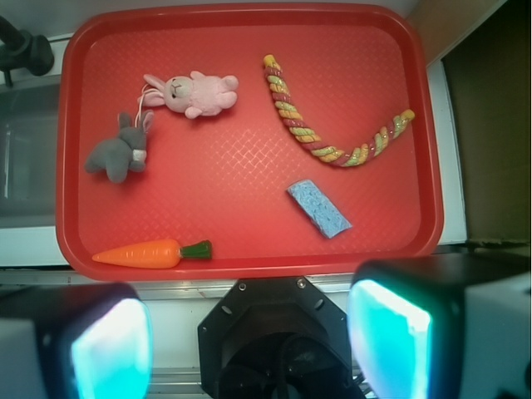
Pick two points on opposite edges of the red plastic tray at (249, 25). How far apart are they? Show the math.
Real span ≈ 42.4 cm
Edge pixels: (57, 147), (434, 134)
Span in the image = √((434 − 57)² + (147 − 134)²) = 377 px
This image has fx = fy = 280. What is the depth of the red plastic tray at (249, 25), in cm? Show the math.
Depth = focal length × real span / span in the image = 280 × 42.4 / 377 = 31.5 cm
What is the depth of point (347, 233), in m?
0.304
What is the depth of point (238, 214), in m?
0.303
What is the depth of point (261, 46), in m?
0.320
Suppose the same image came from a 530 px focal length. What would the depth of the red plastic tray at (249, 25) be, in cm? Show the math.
Depth = focal length × real span / span in the image = 530 × 42.4 / 377 = 59.6 cm
